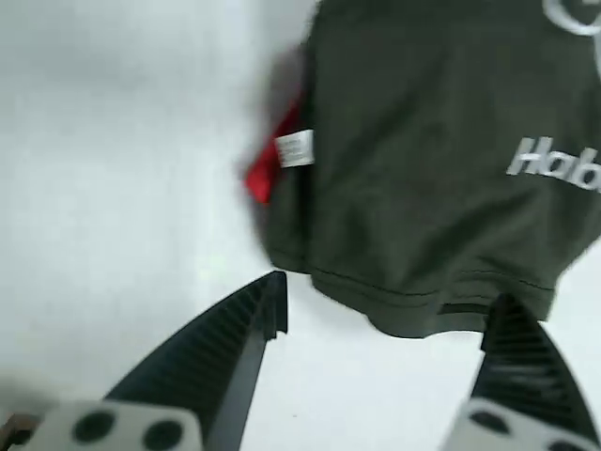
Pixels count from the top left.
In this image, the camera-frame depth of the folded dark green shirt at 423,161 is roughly 17.9 centimetres.
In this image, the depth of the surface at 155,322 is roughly 25.1 centimetres.
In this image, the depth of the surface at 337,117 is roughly 17.5 centimetres.
